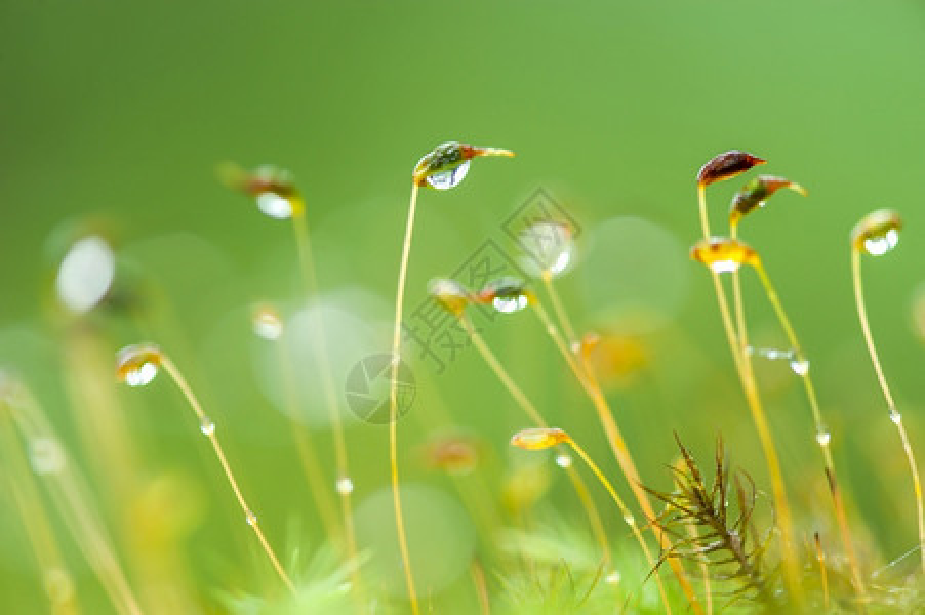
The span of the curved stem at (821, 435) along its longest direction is 1.4 cm.
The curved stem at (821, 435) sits 5.3 cm from the camera.
